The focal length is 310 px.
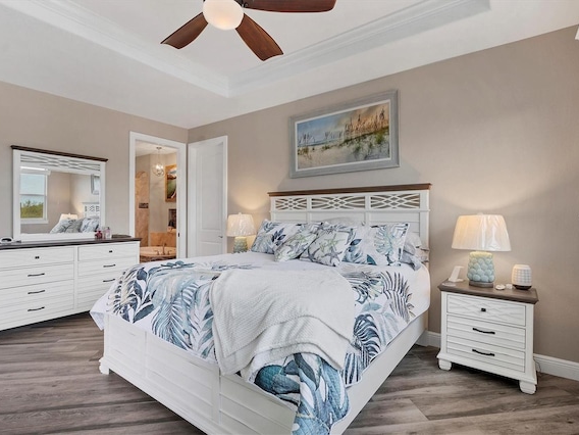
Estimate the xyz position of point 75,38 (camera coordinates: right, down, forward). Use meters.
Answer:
(-1.77, -1.48, 2.54)

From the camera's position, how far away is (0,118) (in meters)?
3.26

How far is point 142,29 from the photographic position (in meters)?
2.72

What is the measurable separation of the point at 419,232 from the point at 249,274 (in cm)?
186

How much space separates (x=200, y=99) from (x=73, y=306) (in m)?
2.86

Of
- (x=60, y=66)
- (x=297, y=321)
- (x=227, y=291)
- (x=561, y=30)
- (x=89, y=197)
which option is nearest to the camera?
(x=297, y=321)

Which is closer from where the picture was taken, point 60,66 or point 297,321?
point 297,321

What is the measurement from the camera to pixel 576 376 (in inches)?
88.1

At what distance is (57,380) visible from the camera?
7.19ft

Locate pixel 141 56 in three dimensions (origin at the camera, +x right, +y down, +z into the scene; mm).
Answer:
(-1433, -1550, 2960)

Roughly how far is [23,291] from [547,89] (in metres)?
5.05

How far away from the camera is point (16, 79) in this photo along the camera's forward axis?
10.6 ft

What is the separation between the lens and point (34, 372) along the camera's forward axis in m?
2.31

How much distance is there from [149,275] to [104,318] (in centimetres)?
64

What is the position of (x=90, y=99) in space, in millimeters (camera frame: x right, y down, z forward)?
(-2488, -1469, 3821)

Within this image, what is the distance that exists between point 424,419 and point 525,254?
1.55m

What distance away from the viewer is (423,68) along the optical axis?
2936 millimetres

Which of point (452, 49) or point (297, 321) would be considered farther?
point (452, 49)

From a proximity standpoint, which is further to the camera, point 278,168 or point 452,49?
point 278,168

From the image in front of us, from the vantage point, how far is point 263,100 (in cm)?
394

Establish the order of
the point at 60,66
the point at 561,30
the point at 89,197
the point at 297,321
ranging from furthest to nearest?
the point at 89,197 > the point at 60,66 > the point at 561,30 > the point at 297,321

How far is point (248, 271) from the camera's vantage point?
5.99 feet

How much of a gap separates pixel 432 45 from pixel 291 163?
1915 mm
